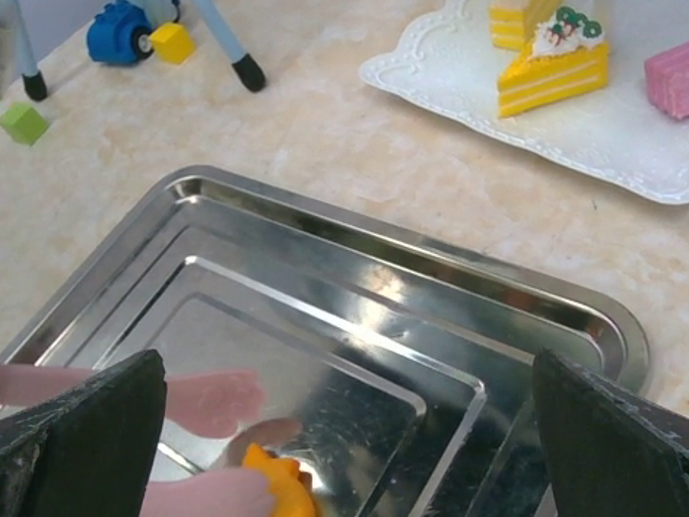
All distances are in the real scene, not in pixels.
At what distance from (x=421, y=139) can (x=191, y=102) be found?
0.706ft

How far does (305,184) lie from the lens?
0.434 meters

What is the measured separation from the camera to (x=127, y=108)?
562mm

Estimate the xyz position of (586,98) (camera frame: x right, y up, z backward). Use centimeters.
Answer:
(15.4, 10.1, -39.7)

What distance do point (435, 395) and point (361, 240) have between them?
0.111m

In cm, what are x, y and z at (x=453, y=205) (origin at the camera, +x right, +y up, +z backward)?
(6.7, 3.2, -38.4)

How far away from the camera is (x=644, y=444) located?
0.294 feet

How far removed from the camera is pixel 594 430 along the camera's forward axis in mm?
109

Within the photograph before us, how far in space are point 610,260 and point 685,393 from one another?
0.263 feet

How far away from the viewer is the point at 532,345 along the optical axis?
31.1cm

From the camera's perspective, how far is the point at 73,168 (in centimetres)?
53.0

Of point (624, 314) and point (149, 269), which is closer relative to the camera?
point (624, 314)

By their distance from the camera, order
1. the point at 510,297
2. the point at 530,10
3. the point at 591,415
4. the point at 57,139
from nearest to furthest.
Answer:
the point at 591,415 → the point at 510,297 → the point at 530,10 → the point at 57,139

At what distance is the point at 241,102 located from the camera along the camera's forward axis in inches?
20.28

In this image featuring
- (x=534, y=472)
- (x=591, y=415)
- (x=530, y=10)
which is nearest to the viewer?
(x=591, y=415)

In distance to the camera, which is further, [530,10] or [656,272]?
[530,10]

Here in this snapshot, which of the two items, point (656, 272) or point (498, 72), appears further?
point (498, 72)

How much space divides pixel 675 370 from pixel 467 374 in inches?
3.77

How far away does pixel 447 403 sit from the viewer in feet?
1.008

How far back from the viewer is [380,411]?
31.6 cm

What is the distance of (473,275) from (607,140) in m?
0.121

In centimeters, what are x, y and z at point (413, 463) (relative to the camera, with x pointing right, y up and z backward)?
(3.3, -9.7, -29.4)

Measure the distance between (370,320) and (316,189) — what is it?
11.8 cm
